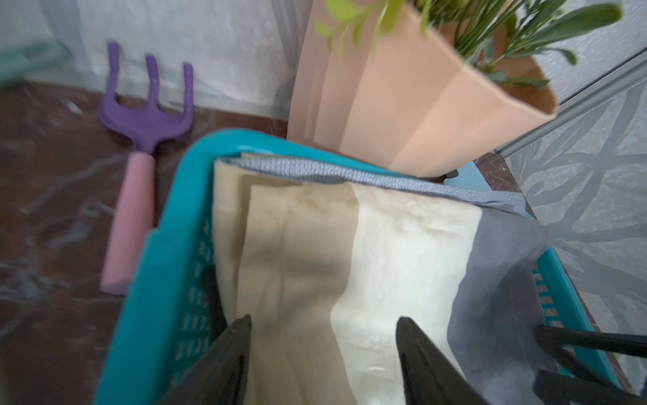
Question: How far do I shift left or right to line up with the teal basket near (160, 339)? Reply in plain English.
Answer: From here, 0.058 m to the left.

